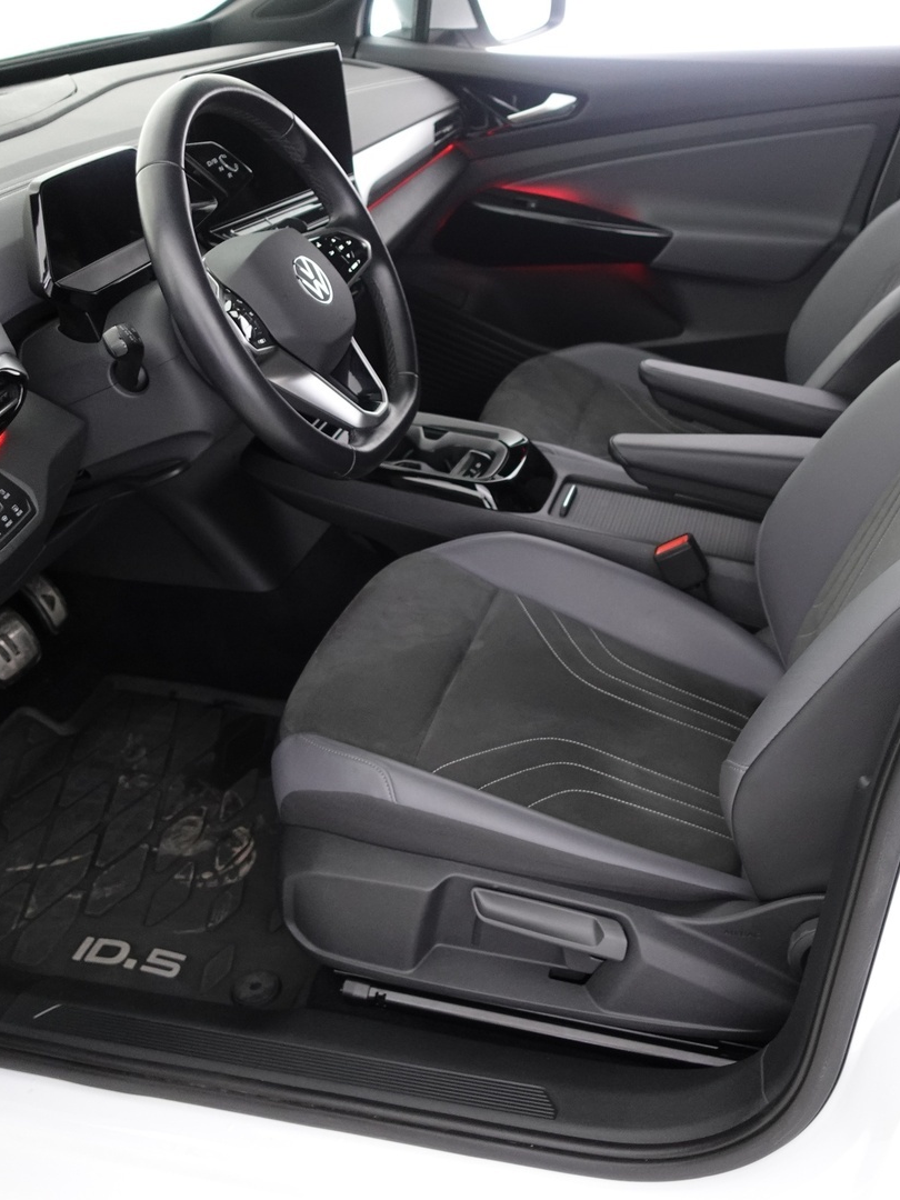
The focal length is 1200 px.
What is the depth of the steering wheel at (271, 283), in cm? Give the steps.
Endpoints: (175, 84), (369, 470)
Real size ≈ 39.7 cm
Size in pixels = √((369 − 175)² + (470 − 84)²) = 432 px
Depth = focal length × real size ÷ size in pixels = 1200 × 39.7 ÷ 432 = 110.3 cm
